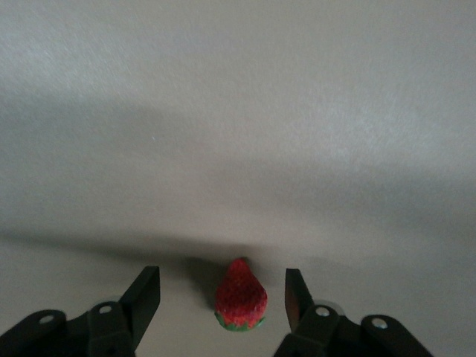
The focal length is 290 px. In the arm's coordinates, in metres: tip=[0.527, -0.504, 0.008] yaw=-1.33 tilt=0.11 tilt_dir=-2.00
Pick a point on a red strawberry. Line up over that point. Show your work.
Red strawberry: at (240, 295)
Spot straight below the gripper: (222, 290)
Offset right in the image ≈ 0.010 m
Offset up in the image ≈ 0.002 m
Image right, in the arm's axes = (cos(yaw), sin(yaw)) = (cos(-1.33), sin(-1.33)) = (0.238, -0.971)
Image up, in the arm's axes = (-sin(yaw), cos(yaw)) = (0.971, 0.238)
Move = offset right * image right + offset up * image up = 0.010 * (0.238, -0.971) + 0.002 * (0.971, 0.238) = (0.004, -0.009) m
Target = tip + move = (0.527, -0.504) + (0.004, -0.009) = (0.531, -0.513) m
Distance to move = sqrt(0.004^2 + (-0.009)^2) = 0.010 m
Lined up before moving (within 0.02 m)? 0.010 < 0.02, so yes
